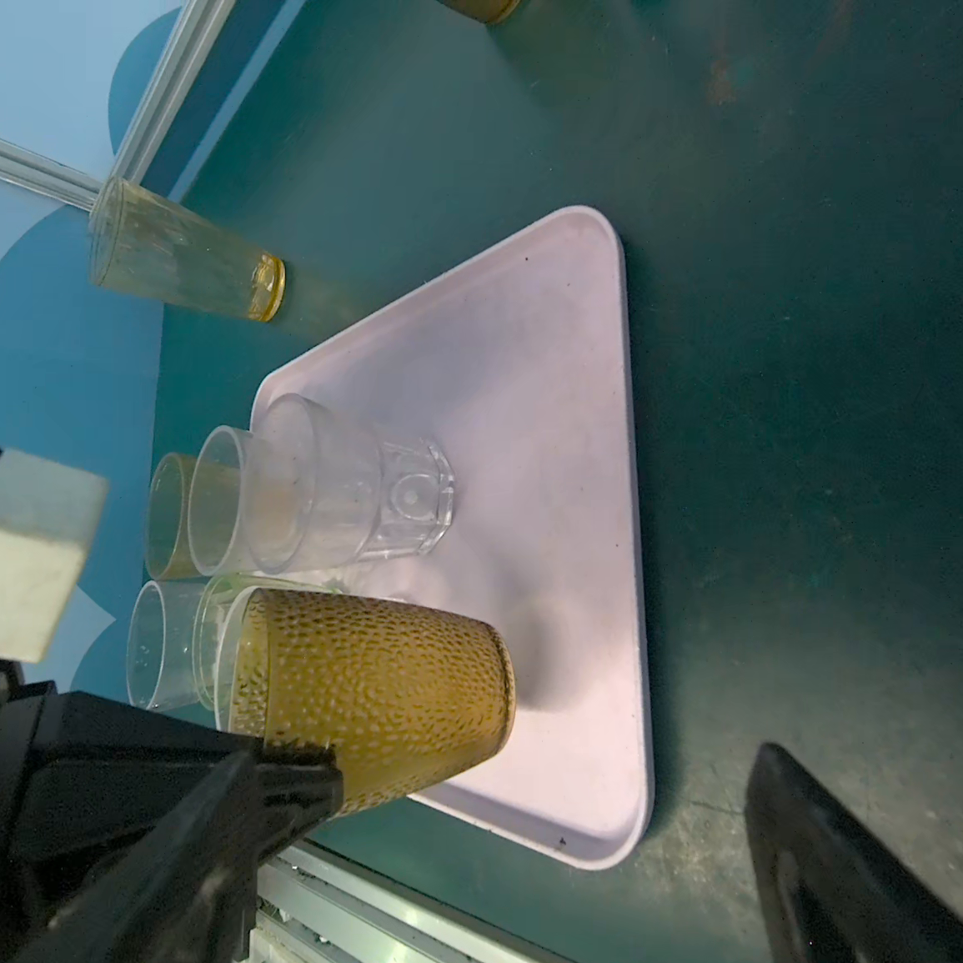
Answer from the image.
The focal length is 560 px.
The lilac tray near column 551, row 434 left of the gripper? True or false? false
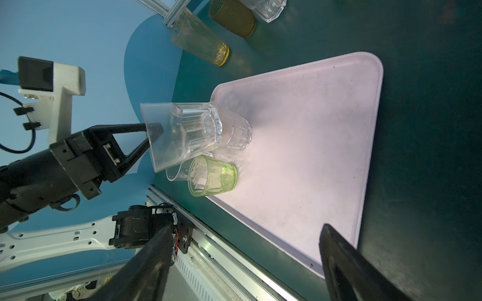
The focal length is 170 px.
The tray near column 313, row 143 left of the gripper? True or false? false
